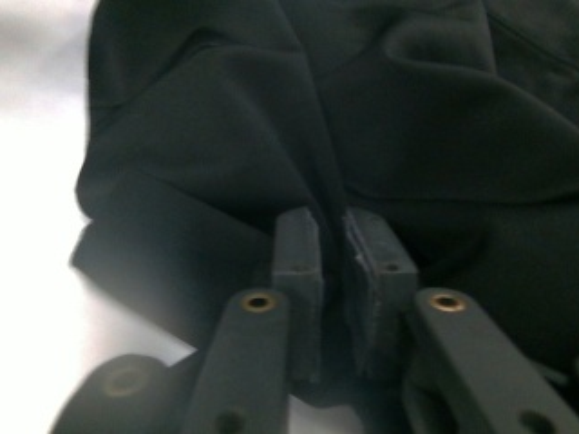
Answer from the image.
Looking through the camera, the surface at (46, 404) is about 10.3 cm away.
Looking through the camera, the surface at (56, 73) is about 15.7 cm away.
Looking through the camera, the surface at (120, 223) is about 10.4 cm away.
